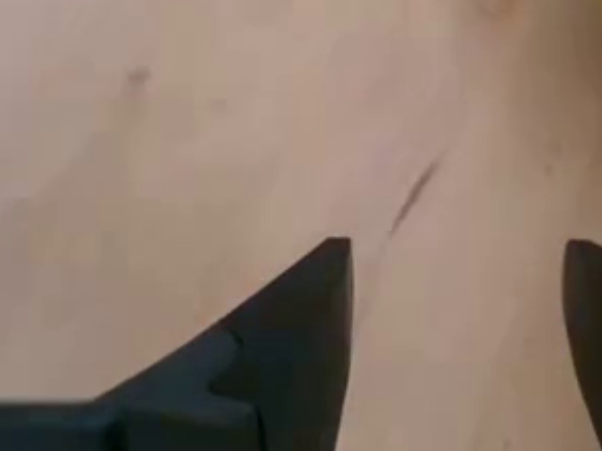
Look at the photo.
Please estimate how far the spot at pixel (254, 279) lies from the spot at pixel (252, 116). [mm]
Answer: 49 millimeters
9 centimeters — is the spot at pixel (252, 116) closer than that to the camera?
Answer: no
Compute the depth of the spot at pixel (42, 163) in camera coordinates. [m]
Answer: 0.191 meters
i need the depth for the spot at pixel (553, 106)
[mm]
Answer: 221 millimeters
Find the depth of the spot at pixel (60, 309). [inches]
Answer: 7.4 inches
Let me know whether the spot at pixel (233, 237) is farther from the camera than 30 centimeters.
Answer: no
